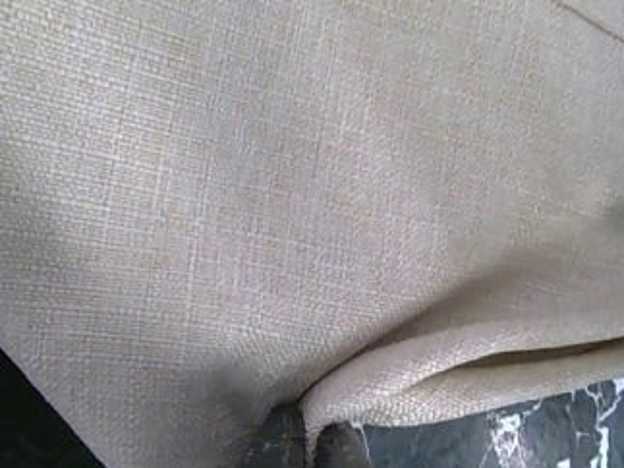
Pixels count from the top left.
Depth estimate for the cloth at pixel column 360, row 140, please. Measure in inches.
~5.7 inches
In which direction and by how much should the end effector translate sideways to align with the cloth? Measure in inches.
right by 0.3 inches
